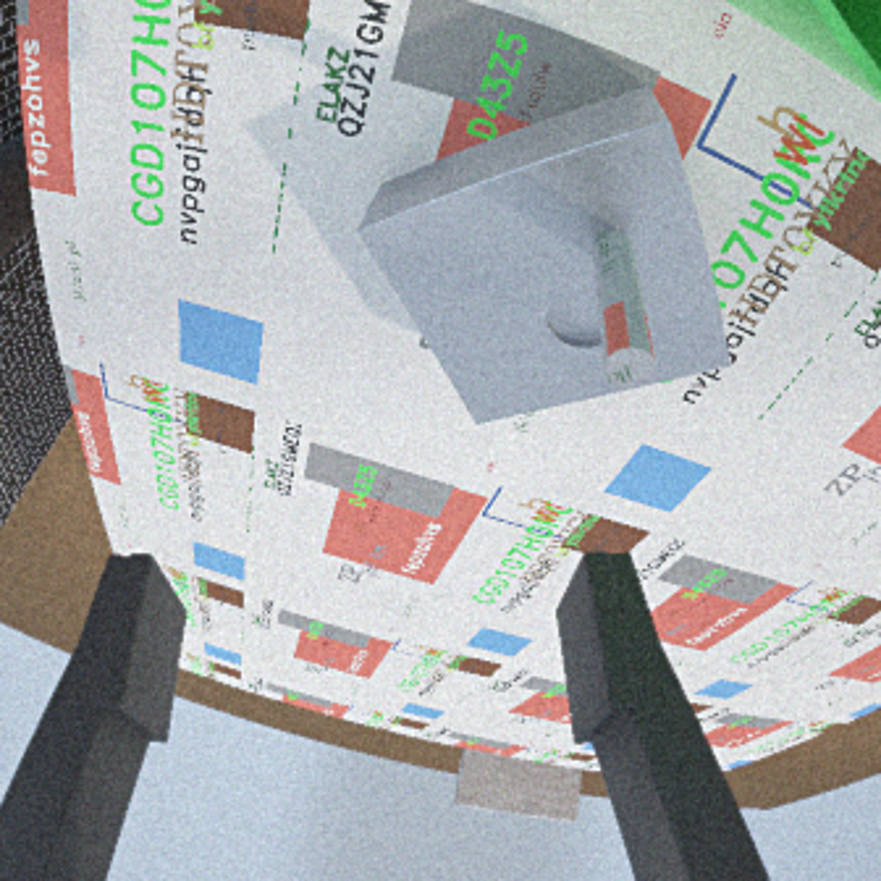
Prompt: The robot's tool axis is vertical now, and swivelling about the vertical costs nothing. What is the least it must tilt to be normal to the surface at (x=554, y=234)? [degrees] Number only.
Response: 0

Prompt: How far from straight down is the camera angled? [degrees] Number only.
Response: 48

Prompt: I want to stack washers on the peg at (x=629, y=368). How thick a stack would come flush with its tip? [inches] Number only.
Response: 2

